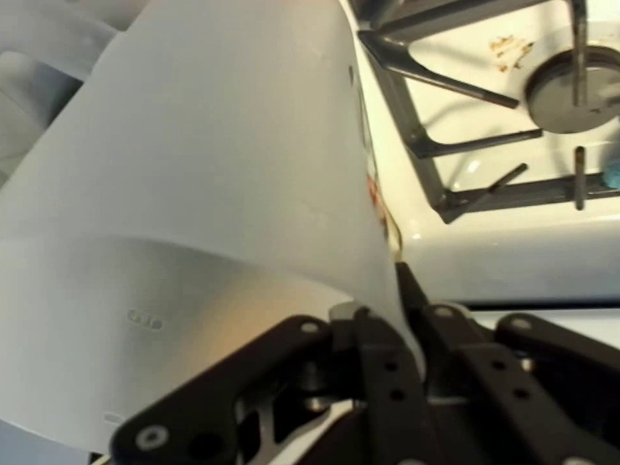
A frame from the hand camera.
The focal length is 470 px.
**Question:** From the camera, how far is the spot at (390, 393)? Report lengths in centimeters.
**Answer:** 8.9 cm.

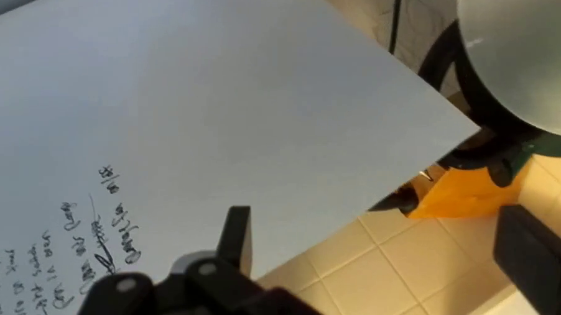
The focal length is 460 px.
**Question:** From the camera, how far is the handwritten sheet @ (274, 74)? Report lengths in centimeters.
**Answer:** 52.2 cm.

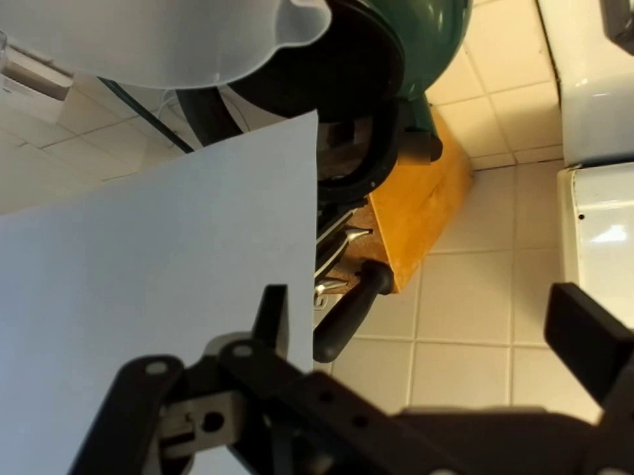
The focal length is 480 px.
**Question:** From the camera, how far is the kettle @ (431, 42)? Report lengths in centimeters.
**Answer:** 32.6 cm.

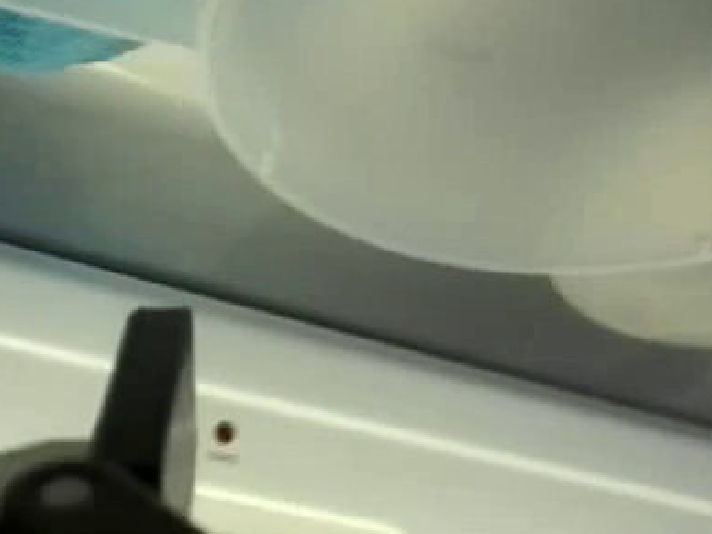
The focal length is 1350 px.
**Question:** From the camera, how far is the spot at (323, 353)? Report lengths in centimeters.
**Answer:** 47.9 cm.

